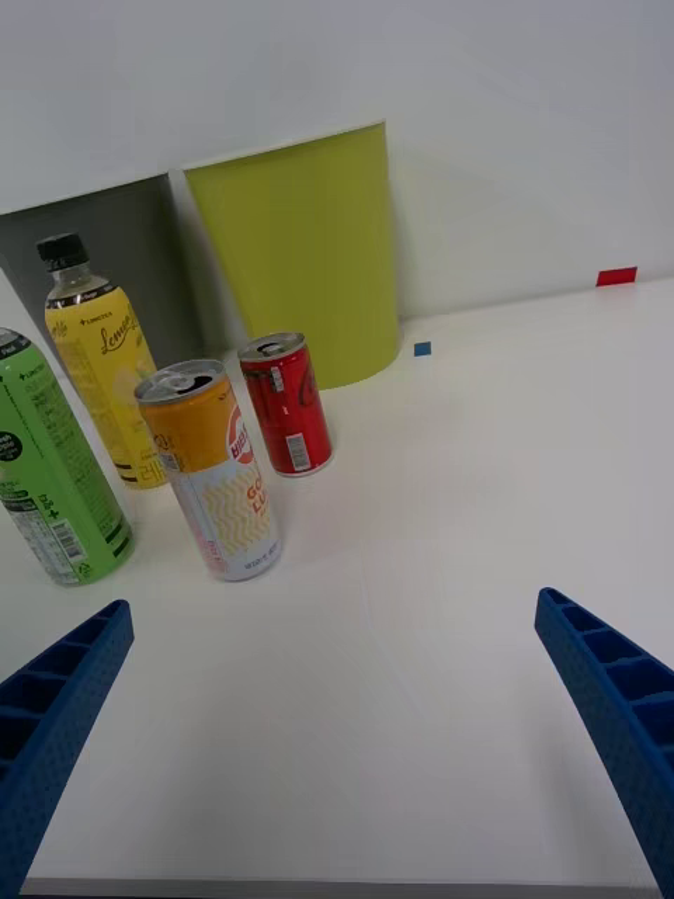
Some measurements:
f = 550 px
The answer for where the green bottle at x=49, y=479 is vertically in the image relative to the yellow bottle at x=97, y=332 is down.
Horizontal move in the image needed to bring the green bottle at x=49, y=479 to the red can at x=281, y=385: right.
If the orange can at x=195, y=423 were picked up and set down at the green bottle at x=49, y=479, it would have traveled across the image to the left.
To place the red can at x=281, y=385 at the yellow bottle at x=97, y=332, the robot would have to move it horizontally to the left in the image.
